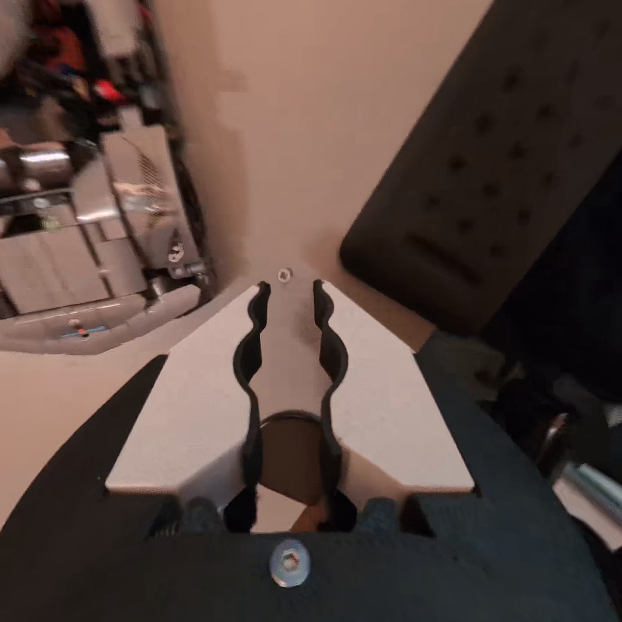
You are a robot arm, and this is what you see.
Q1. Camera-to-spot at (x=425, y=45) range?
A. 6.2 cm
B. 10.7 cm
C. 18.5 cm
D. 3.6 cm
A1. C.

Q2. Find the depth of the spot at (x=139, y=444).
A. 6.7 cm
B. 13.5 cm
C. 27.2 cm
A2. A.

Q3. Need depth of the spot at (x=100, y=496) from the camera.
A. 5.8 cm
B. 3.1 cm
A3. A.

